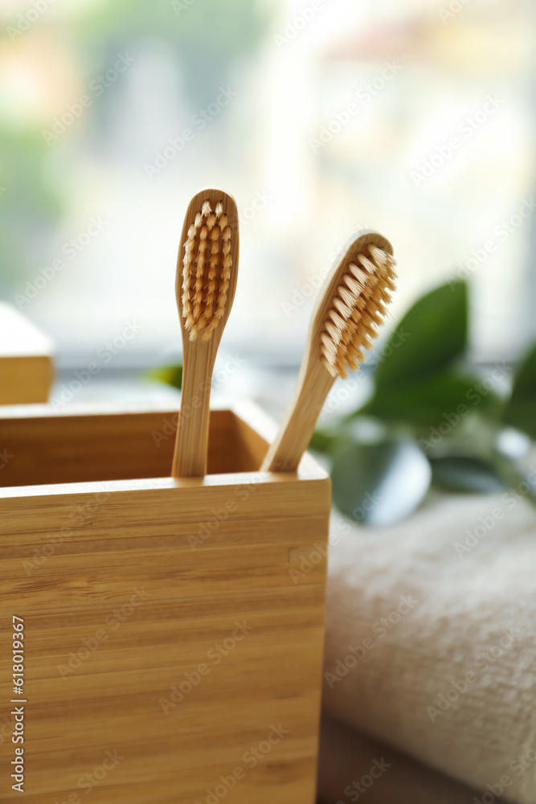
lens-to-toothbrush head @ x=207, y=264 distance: 25 cm.
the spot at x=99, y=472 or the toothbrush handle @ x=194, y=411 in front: The toothbrush handle @ x=194, y=411.
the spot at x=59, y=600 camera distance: 25 cm.
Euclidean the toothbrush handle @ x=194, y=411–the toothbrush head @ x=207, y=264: 3 cm.
